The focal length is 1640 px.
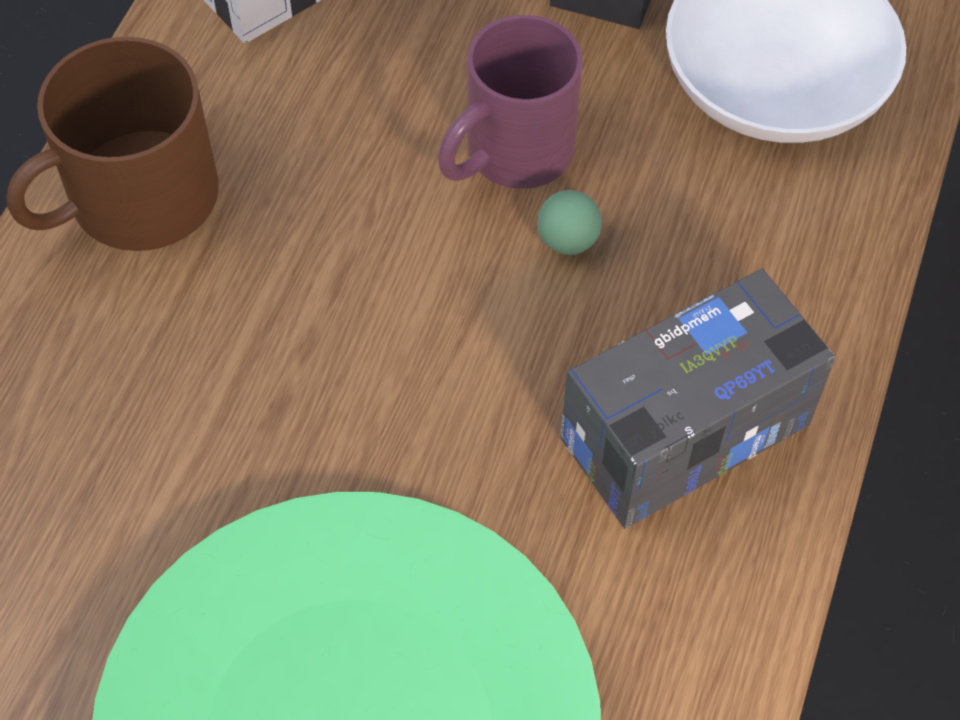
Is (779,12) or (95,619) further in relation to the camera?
(779,12)

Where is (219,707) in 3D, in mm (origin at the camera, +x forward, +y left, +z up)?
(841, 134, -178)

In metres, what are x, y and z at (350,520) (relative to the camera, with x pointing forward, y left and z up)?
(0.878, 0.069, -0.086)

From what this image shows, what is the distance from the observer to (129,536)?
0.894m

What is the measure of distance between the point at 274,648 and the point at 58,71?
0.357 meters

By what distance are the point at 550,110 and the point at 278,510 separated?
0.922 feet

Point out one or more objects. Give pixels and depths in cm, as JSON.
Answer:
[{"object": "mug", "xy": [121, 120], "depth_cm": 101.6}, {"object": "ball", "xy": [569, 222], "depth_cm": 95.8}]

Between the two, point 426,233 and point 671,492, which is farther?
point 426,233

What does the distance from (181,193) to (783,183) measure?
14.47 inches

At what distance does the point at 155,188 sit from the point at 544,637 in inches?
13.41

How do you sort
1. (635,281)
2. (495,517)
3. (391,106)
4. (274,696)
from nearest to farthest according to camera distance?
(274,696), (495,517), (635,281), (391,106)

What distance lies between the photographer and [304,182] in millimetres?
1015

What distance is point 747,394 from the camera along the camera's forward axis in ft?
2.794

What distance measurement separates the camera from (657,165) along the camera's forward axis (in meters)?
1.023

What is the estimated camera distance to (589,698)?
2.703 ft

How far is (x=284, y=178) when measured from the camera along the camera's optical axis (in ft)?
3.335

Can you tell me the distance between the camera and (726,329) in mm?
871

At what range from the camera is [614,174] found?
101.9 centimetres
